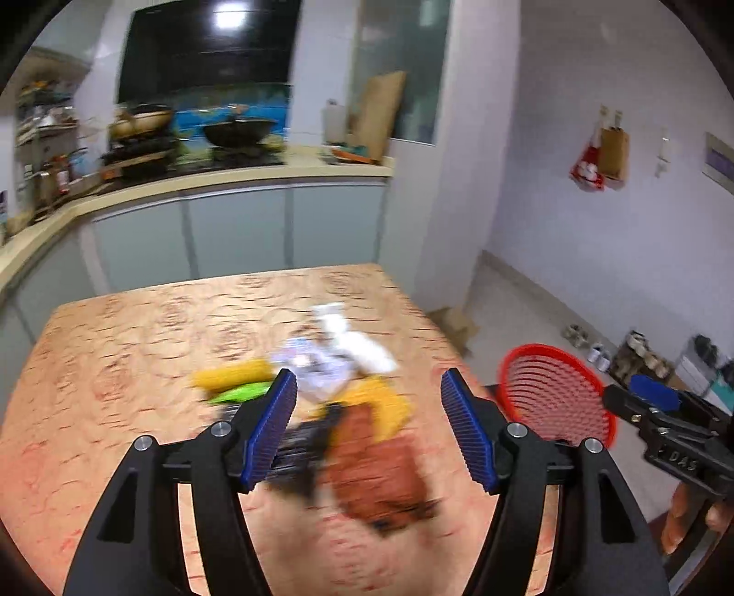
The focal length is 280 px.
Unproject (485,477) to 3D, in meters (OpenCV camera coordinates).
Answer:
(0.034, 0.049, 0.064)

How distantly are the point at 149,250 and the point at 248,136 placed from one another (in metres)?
0.554

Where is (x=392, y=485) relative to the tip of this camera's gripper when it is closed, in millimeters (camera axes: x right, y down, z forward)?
(17, 85, 28)

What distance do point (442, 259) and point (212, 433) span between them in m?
1.026

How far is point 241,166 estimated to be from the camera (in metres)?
0.819

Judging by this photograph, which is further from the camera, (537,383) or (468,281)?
(468,281)

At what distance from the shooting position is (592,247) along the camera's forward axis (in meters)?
1.431

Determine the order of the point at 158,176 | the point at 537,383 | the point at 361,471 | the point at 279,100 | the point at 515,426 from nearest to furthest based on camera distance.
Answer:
the point at 515,426 < the point at 361,471 < the point at 537,383 < the point at 158,176 < the point at 279,100

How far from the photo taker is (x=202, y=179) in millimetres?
722

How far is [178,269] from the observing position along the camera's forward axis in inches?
32.77

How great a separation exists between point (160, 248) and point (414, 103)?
3.318ft

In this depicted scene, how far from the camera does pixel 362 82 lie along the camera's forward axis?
1.063 metres

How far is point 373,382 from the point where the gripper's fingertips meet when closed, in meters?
0.139

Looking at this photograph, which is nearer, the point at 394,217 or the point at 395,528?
the point at 395,528

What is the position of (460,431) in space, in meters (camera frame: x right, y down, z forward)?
(0.034, 0.046, 0.091)

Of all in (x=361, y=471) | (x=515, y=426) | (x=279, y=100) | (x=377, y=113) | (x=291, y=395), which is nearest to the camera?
(x=515, y=426)

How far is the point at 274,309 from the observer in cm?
37.3

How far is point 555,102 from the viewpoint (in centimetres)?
129.1

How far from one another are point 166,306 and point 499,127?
1085 mm

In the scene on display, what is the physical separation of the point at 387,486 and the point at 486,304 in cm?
178.7

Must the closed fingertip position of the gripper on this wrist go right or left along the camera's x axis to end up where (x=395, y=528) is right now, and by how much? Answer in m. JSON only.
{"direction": "right", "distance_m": 0.022}

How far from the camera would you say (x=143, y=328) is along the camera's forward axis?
0.298 m

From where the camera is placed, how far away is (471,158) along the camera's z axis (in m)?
0.812

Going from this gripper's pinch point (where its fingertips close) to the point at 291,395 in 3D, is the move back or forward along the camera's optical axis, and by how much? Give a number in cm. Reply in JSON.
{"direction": "back", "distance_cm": 2.1}

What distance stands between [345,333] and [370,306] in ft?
0.411

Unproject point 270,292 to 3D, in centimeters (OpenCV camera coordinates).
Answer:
(-14.2, -1.9, 40.4)

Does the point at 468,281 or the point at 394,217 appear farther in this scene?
the point at 468,281
